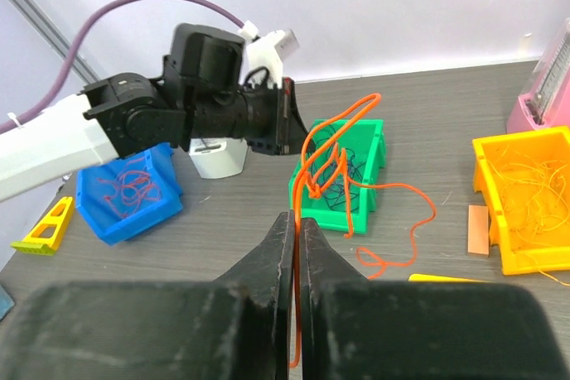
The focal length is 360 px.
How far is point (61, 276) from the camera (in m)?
0.68
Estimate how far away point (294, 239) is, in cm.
11.4
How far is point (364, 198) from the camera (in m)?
0.51
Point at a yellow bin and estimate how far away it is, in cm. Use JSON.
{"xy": [553, 210], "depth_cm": 48.3}
